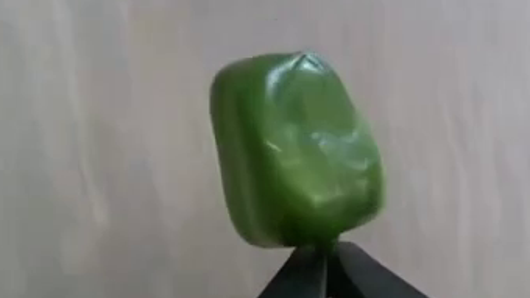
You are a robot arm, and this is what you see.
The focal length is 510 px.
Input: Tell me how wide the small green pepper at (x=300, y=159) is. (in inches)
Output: 1.2 inches
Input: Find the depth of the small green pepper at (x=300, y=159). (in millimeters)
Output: 95 millimeters
